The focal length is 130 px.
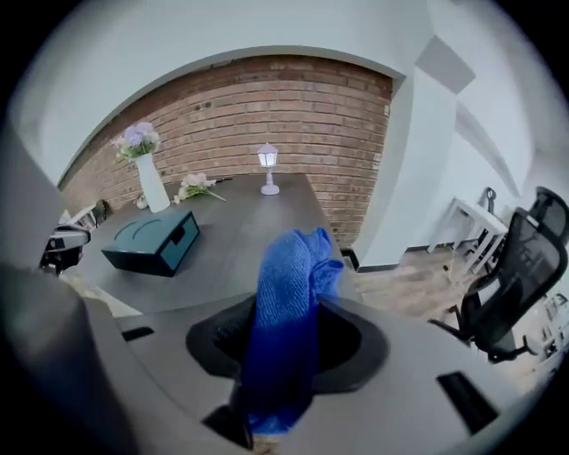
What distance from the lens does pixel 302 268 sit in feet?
0.302

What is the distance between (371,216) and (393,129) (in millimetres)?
595

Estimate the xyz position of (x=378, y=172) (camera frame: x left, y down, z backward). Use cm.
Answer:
(-61.3, -37.8, -75.9)

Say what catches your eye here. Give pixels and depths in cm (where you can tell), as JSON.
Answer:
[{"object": "cloth", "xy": [290, 307], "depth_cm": 7.6}, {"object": "box", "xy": [152, 239]}]

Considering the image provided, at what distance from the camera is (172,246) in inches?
8.48

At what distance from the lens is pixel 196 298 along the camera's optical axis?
0.181m

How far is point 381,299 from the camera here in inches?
34.03

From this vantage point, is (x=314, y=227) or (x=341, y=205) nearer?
(x=314, y=227)

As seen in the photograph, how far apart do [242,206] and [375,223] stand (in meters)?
0.876

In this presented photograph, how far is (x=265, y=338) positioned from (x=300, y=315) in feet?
0.088

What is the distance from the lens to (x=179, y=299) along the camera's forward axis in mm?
174

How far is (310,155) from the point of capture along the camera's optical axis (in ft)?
2.369

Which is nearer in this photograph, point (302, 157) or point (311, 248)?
point (311, 248)

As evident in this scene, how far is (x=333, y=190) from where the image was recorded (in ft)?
2.778

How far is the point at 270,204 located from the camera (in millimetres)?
444

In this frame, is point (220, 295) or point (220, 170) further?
point (220, 170)

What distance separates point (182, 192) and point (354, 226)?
1.146 metres

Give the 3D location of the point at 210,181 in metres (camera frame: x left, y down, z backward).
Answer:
(0.400, -0.248, -0.623)
